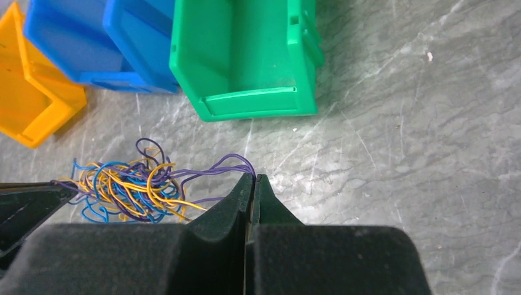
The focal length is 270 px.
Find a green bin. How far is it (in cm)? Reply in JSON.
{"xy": [246, 55], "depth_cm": 29.5}
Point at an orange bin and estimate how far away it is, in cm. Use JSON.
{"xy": [42, 84], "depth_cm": 35.5}
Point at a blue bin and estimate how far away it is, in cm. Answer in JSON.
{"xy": [104, 58], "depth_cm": 35.8}
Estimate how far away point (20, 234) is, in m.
0.27
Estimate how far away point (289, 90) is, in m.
0.22
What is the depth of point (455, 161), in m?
0.20
